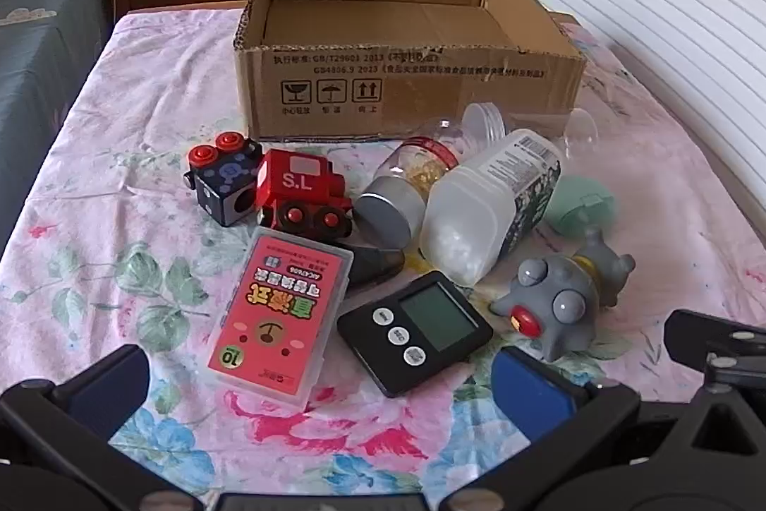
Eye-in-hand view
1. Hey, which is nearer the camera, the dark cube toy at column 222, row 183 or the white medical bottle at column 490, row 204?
The white medical bottle
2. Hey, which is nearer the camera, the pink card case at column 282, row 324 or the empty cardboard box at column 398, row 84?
The pink card case
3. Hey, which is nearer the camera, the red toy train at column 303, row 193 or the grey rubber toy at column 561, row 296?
The grey rubber toy
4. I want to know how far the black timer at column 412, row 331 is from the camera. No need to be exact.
About 26 centimetres
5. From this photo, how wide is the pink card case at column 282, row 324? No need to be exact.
About 5 centimetres
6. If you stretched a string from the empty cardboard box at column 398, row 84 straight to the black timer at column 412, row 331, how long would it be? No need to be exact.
About 17 centimetres
